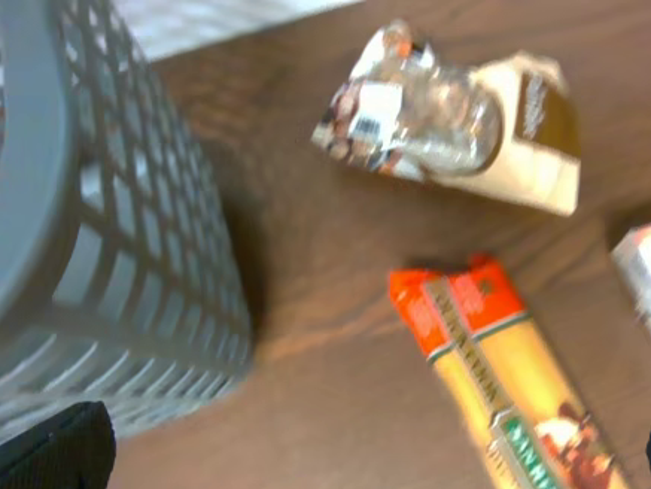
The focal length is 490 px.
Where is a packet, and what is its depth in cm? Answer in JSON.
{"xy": [554, 470], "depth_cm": 29.0}
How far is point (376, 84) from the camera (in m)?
0.415
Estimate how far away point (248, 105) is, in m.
0.478
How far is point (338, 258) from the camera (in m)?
0.404
